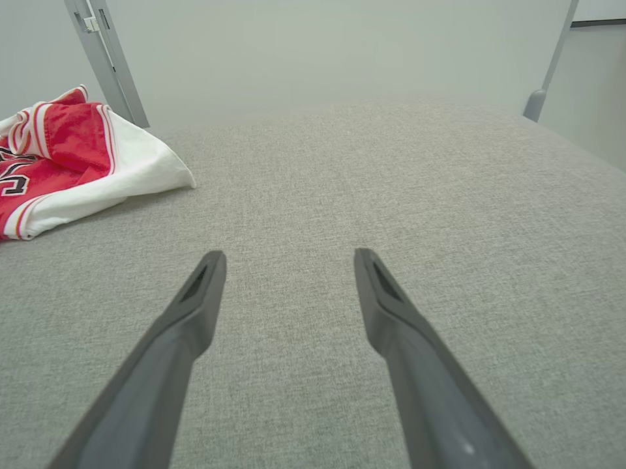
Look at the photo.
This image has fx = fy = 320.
pixel 231,25 vs pixel 253,156, which is further away Answer: Pixel 231,25
Pixel 8,88 is it farther from camera than pixel 26,336? Reply YES or NO. Answer: YES
Which is at a greater distance from the camera, pixel 542,426 or pixel 15,303? Answer: Pixel 15,303
what is distance of pixel 0,155 to the camera
No need to be exact. Write numbers in words. Answer: Thirty centimetres
need distance pixel 15,303 to pixel 0,155
No need to be exact. Write numbers in words. Answer: Twenty-two centimetres
Quick check: how far is pixel 26,336 from pixel 231,25? No need to be exact. Write numbers in words. Answer: Sixty-seven centimetres
